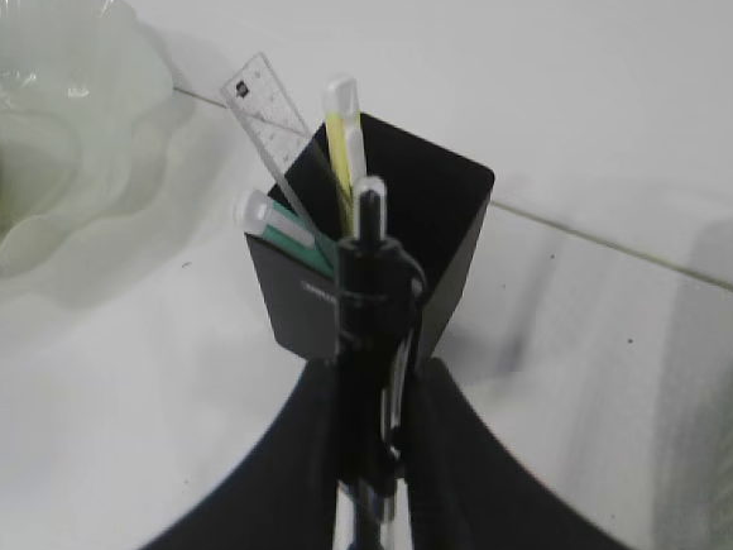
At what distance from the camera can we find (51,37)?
383 mm

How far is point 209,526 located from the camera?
0.068 metres

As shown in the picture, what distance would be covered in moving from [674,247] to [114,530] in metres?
0.311

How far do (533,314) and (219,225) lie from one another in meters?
0.180

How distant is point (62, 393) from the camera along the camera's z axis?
30.8 centimetres

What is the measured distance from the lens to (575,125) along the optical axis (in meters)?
0.381

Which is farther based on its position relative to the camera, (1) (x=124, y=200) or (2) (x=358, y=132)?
(1) (x=124, y=200)

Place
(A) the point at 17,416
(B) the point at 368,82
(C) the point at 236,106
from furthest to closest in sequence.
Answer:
1. (B) the point at 368,82
2. (A) the point at 17,416
3. (C) the point at 236,106

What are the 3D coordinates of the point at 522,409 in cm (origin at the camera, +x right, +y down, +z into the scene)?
(7.5, 6.4, 29.9)

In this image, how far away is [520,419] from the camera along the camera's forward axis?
0.297 meters

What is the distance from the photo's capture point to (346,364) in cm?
11.2

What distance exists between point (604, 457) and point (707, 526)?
4.8cm

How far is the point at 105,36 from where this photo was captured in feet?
1.206

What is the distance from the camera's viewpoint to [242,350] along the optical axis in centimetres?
31.6

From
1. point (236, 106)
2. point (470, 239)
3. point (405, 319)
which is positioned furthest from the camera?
point (470, 239)

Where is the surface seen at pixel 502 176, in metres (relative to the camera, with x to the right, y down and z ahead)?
(0.081, -0.059, 0.364)

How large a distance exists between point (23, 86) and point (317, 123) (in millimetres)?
189

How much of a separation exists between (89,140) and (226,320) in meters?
0.152

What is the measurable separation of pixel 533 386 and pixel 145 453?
0.608 ft

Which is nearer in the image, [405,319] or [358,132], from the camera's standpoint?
[405,319]

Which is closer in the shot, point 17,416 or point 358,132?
point 358,132

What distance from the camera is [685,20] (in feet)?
1.387

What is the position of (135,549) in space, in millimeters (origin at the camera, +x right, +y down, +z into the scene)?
(-98, 117, 275)
